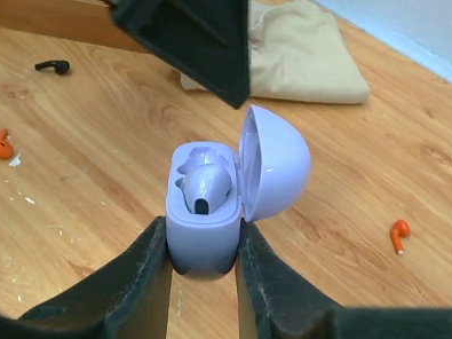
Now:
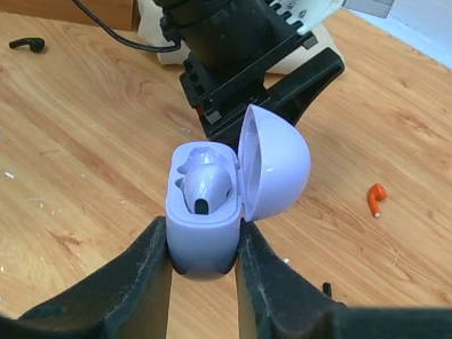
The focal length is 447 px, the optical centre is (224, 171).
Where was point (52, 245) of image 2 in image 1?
[69, 275]
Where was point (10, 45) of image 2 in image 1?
[36, 67]
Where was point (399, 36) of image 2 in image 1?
[425, 63]
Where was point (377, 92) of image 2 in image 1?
[401, 122]
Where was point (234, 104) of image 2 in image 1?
hidden
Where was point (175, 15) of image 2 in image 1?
moved
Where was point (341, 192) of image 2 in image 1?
[363, 227]
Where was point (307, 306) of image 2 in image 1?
on the gripper
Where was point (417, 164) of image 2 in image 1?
[442, 199]
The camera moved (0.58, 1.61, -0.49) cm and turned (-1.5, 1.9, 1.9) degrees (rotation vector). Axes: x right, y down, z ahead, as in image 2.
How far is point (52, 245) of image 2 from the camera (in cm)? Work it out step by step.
Match in image 1: (69, 275)
Lens distortion: small
With the camera's turn undone = (69, 275) rotated by (1.5, -1.9, -1.9) degrees = (57, 269)
Parallax in y = 269 − 245 = 24 px
Pixels from centre = 269 − 171 = 98 px
Depth = (focal length × move down − pixels from centre × move ahead) ÷ parallax = (447 × 1.61 − 98 × (-0.49)) ÷ 24 = (719.67 − (-48.02)) ÷ 24 = 767.69 ÷ 24 = 32.0 cm
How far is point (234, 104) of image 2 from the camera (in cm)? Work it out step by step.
Match in image 1: hidden, so can't triangulate
Depth ≈ 29.8 cm
